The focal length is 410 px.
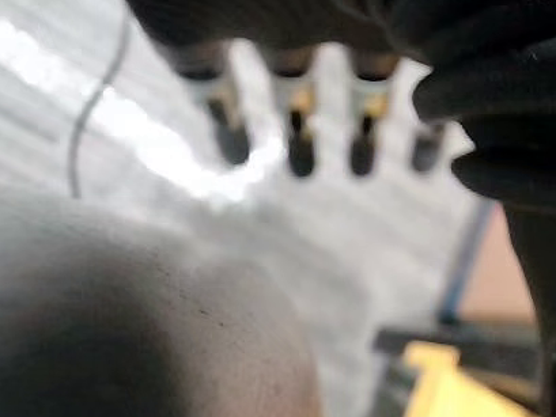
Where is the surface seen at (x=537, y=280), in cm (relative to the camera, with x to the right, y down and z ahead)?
(4.4, 1.2, 6.6)

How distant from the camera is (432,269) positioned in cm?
71.7

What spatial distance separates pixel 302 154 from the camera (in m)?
0.164

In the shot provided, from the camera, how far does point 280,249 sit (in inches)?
24.75

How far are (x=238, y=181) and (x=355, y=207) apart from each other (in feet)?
0.660

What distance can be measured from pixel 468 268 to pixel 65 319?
693 mm

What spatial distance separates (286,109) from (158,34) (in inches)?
2.06

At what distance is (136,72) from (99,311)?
0.570 meters

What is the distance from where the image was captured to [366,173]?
19.9 centimetres

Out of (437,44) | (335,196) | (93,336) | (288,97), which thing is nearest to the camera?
(437,44)

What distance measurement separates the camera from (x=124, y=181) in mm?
575

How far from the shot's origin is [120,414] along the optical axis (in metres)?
0.080

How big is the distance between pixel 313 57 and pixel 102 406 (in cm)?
10.4

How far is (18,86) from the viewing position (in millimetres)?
555

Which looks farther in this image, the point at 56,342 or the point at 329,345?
the point at 329,345

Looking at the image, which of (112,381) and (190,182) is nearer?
(112,381)

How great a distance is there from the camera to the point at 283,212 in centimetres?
64.3

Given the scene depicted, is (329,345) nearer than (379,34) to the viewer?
No

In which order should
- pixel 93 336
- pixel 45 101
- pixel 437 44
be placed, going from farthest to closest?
pixel 45 101, pixel 93 336, pixel 437 44

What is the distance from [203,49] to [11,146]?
1.696ft

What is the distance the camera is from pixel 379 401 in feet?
2.072

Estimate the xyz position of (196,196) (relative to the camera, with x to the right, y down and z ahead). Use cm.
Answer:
(-11.5, -1.6, 60.3)

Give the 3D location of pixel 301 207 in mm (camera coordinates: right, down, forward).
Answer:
(38, -1, 655)
